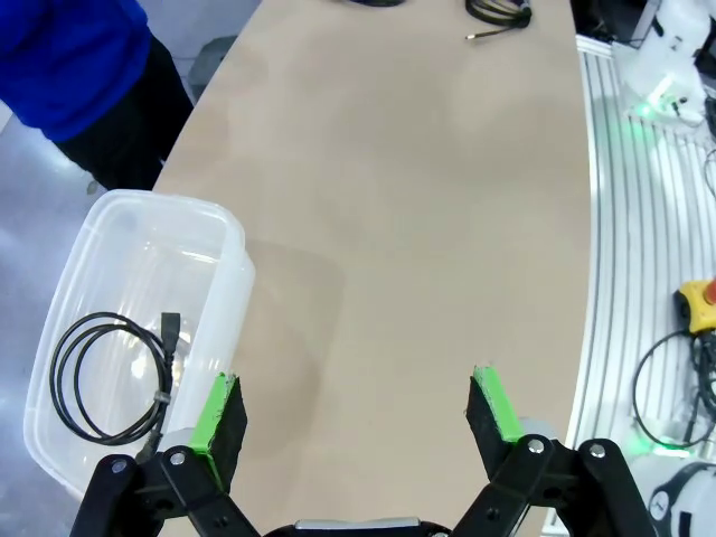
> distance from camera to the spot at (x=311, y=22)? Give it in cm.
The depth of the spot at (x=311, y=22) is 61.9 cm.
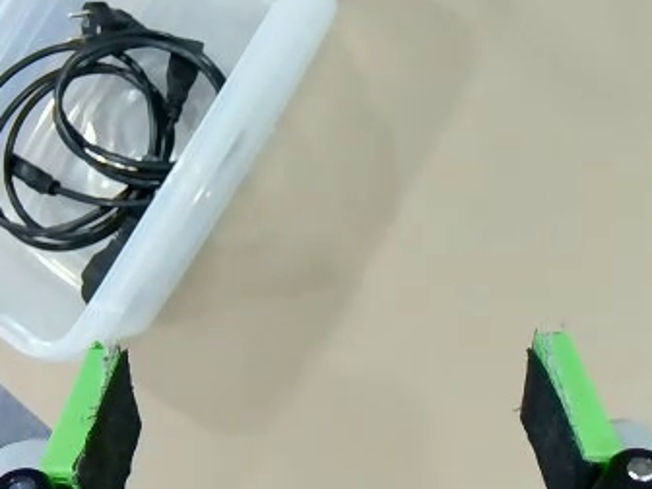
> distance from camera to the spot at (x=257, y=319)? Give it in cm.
The depth of the spot at (x=257, y=319) is 47.5 cm.
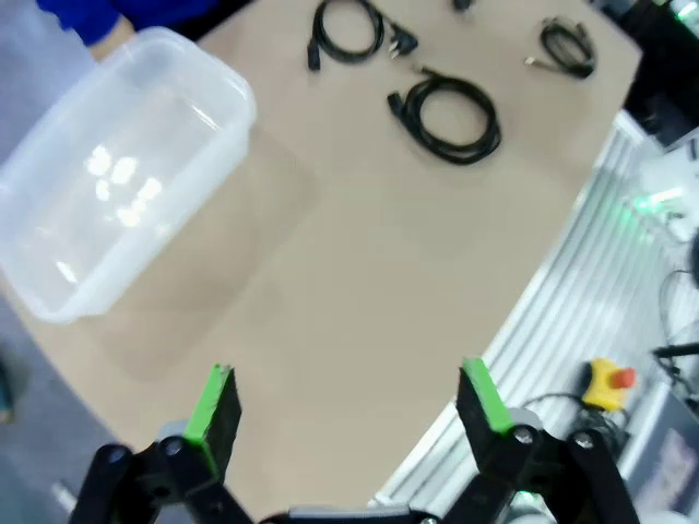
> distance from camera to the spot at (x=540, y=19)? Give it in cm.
The depth of the spot at (x=540, y=19) is 60.4 cm.
